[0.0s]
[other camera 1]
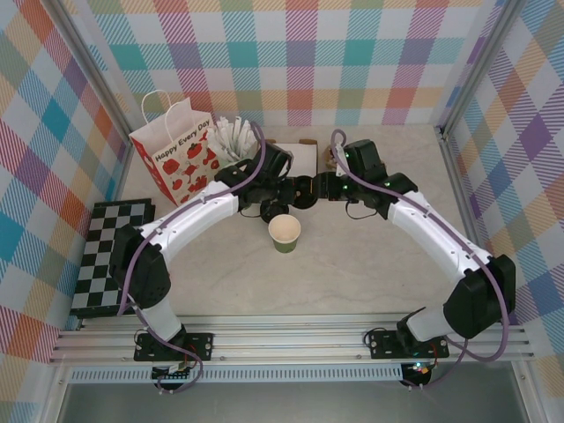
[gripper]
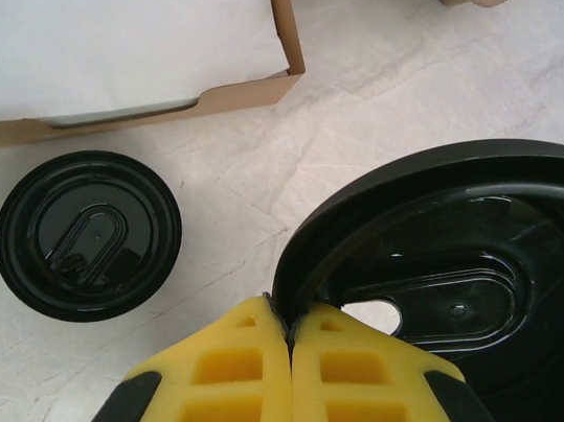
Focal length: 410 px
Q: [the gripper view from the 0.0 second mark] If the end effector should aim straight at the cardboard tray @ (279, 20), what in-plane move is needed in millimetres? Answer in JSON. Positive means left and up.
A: {"left_mm": 6, "up_mm": 46}
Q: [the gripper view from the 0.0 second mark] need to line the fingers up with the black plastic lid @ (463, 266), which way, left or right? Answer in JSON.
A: {"estimate": "right"}
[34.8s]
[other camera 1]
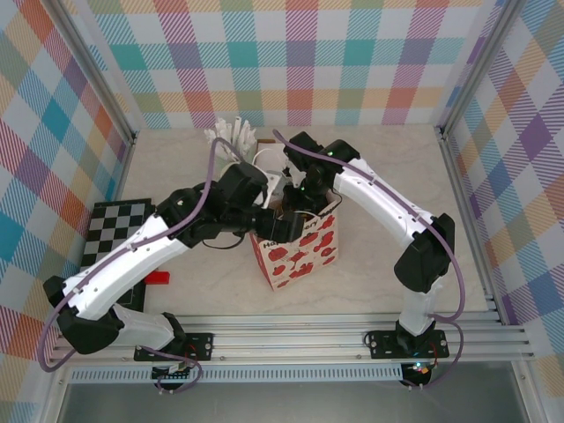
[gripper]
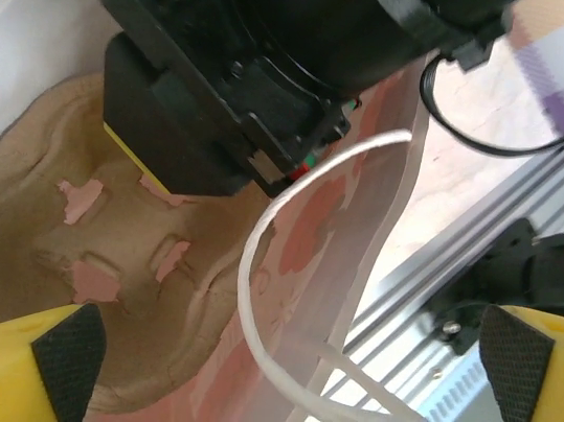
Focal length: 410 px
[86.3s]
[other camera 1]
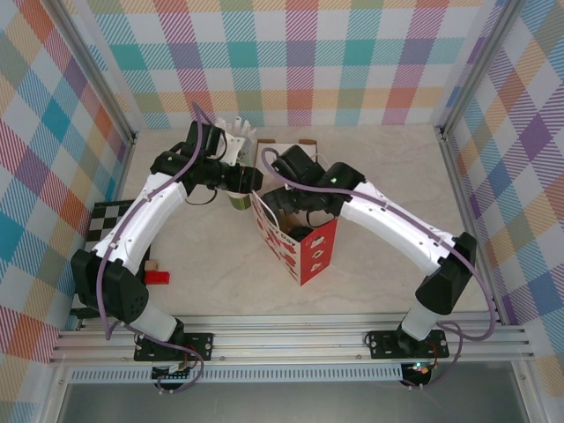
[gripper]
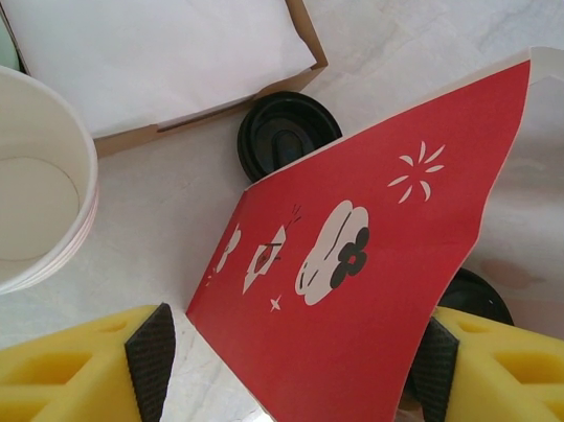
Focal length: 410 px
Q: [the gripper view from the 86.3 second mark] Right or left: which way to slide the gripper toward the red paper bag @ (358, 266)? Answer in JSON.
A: {"estimate": "right"}
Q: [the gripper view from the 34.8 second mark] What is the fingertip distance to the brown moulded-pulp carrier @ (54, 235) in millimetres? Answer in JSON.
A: {"estimate_mm": 114}
